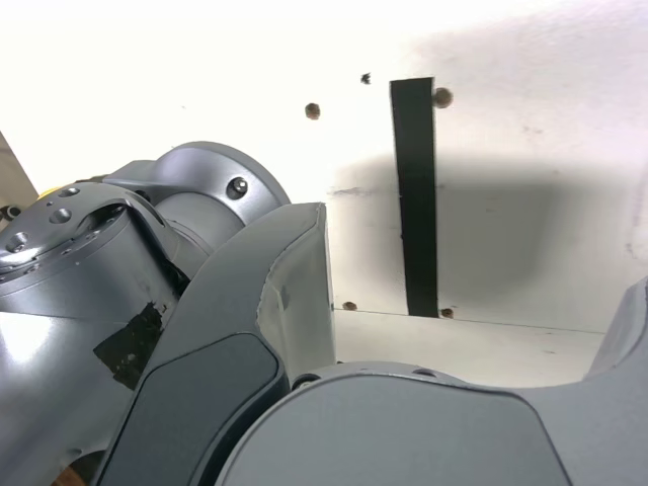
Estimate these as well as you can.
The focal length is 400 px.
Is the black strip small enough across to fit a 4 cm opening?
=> yes
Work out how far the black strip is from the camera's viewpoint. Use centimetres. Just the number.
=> 21.3
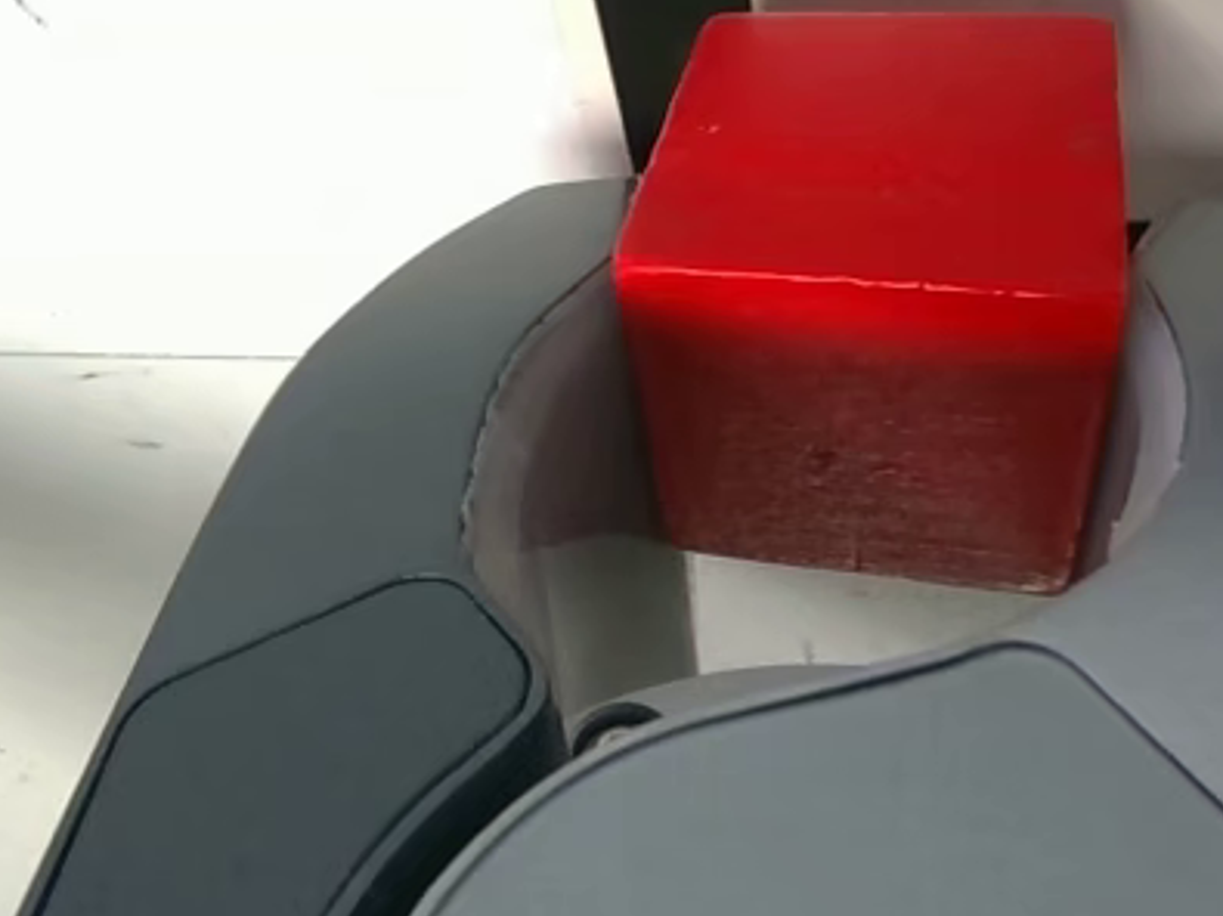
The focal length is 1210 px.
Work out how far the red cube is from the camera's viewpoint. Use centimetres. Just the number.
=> 9.5
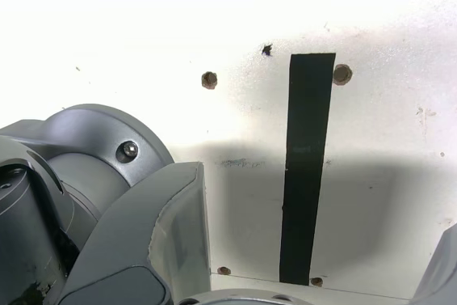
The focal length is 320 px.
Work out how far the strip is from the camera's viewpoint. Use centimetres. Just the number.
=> 17.5
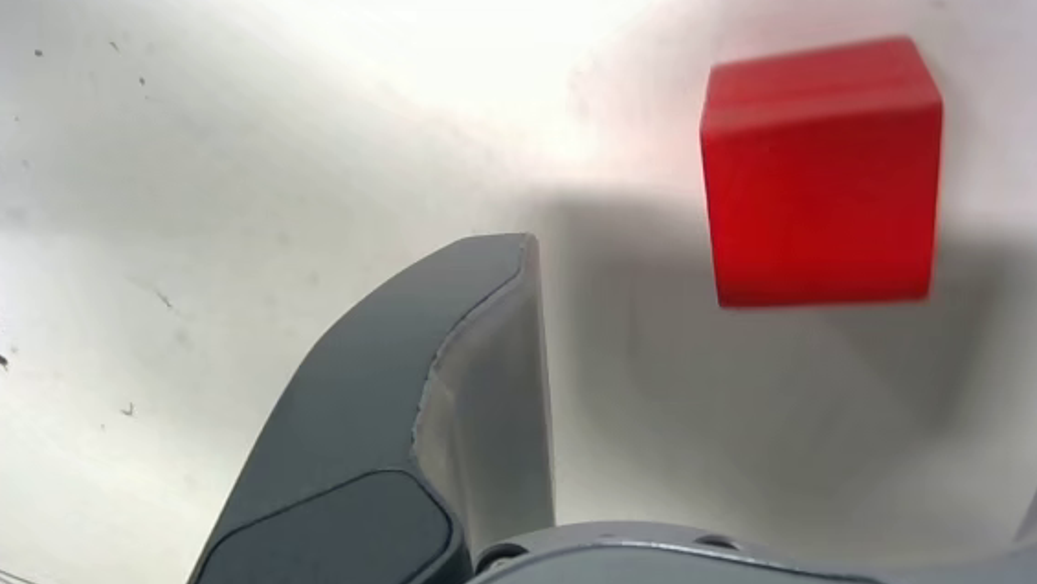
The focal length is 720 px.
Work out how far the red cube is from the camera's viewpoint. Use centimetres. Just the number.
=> 12.9
